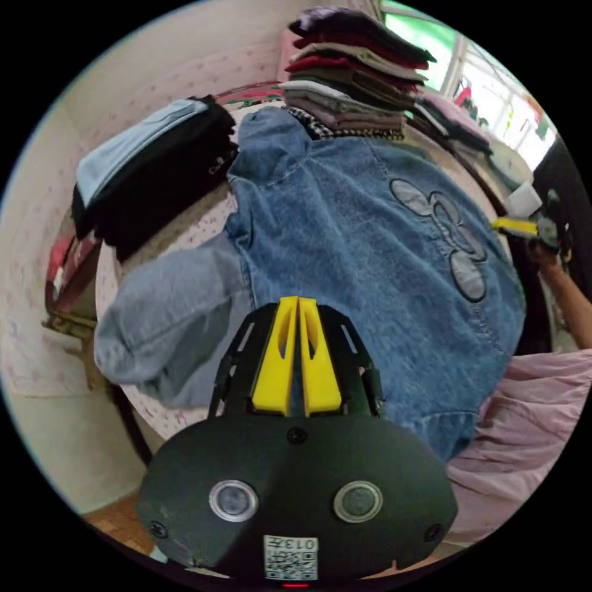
Range to pixel x=388, y=208? Round it. Reply in plain English. Estimated at 27 centimetres.
Camera-to-pixel x=232, y=234 range? Round it. Reply in plain English. It's roughly 26 centimetres from the lens.
How much distance separates the camera from pixel x=297, y=210? Round it. Reply in plain English. Its depth is about 27 centimetres.
Tell me if pixel x=412, y=226 is beyond 50 centimetres from the camera. No.
